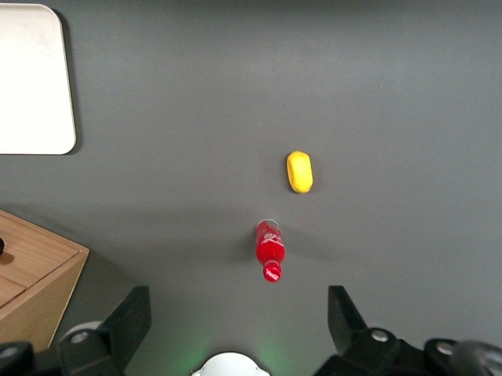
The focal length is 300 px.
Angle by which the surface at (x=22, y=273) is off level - 89°
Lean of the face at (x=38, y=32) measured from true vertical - 89°
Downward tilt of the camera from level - 77°
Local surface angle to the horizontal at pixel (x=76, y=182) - 0°
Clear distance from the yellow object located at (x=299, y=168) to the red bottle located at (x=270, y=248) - 8 centimetres
